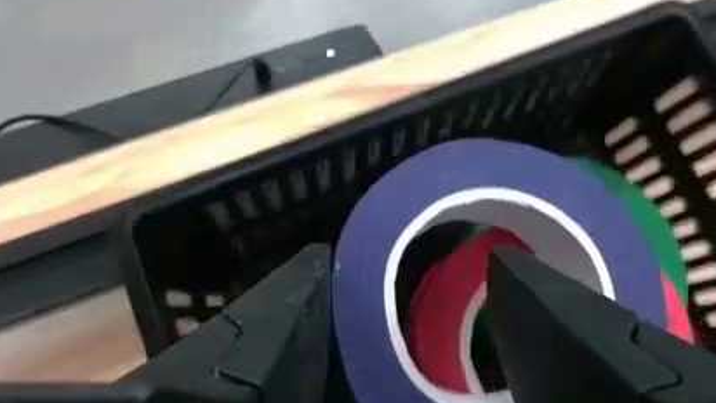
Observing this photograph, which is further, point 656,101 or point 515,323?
point 656,101

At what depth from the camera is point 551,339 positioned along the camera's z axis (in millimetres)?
79

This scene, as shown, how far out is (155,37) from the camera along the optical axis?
3.683 ft

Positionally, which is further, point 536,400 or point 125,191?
point 125,191

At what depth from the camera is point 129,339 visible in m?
0.169

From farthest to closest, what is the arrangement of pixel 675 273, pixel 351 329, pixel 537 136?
pixel 537 136
pixel 675 273
pixel 351 329

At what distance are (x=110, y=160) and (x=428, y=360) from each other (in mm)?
123

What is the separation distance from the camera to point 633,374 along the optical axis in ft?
0.203

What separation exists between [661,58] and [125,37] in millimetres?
1154

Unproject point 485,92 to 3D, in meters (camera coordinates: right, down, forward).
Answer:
(0.032, -0.027, 0.139)

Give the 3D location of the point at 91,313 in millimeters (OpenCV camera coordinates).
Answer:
(-81, 34, 171)

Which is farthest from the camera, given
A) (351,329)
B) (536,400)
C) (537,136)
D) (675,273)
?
(537,136)

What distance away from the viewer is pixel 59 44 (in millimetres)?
1111

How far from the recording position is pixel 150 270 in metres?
0.125

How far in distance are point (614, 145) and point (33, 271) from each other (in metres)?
0.176

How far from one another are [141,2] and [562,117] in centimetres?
116.4

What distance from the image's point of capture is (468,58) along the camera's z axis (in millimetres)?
190

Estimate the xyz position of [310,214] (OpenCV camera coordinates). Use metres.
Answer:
(-0.013, 0.004, 0.159)

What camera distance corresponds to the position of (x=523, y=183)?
0.354 ft

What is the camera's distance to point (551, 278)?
89mm

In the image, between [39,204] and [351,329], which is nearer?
[351,329]

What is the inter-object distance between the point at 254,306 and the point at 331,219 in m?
0.089
